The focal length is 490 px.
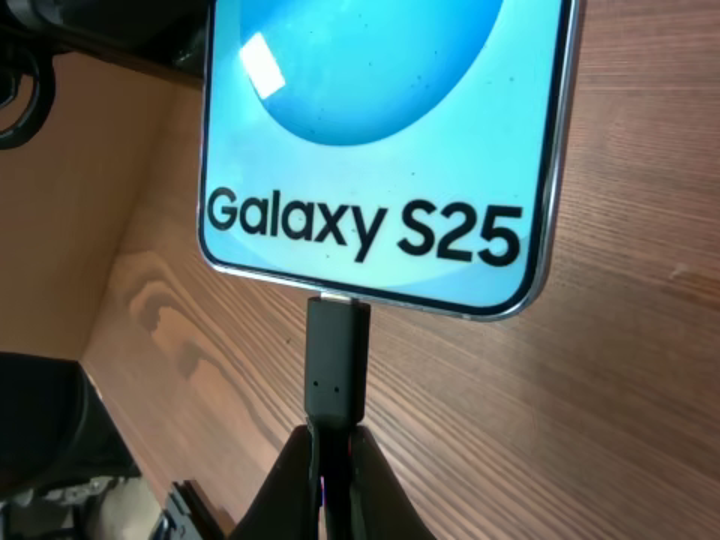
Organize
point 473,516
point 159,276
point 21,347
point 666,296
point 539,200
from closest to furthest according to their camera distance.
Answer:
point 539,200
point 666,296
point 473,516
point 159,276
point 21,347

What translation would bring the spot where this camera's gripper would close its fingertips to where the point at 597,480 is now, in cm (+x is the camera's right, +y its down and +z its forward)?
(13.3, 7.9, 17.2)

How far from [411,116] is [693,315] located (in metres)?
0.243

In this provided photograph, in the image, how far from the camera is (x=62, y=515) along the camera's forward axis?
6.298ft

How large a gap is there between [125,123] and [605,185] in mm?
648

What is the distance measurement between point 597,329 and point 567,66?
0.245 m

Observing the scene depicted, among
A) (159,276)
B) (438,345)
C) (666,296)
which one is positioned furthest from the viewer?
(159,276)

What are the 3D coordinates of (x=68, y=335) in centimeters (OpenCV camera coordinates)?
(-46.8, 10.5, 75.2)

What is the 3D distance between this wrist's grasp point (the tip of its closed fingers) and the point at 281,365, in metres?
0.368

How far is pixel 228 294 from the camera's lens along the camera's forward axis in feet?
1.748

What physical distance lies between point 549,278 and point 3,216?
68.6 centimetres

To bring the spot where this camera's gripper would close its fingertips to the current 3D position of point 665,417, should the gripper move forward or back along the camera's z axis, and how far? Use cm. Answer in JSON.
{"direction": "forward", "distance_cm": 15.8}

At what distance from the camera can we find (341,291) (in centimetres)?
8.6

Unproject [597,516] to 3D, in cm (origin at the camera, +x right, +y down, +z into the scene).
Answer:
(12.6, 13.1, 26.3)

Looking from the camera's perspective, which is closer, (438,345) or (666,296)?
(666,296)

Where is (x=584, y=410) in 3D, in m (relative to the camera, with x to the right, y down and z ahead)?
(0.125, 0.078, 0.278)

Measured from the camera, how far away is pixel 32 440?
3.718 ft

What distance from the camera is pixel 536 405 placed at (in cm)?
29.5

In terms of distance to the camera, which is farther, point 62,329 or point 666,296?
point 62,329

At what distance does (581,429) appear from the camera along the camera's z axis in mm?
277

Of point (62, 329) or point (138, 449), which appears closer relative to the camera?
point (138, 449)

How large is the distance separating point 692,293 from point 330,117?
248mm

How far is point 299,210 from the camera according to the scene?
3.48 inches

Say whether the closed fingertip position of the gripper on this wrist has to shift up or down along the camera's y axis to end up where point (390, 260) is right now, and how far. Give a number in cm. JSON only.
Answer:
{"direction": "up", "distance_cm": 3.6}

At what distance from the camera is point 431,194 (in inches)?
3.04

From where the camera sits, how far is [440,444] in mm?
331

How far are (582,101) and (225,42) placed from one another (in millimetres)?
284
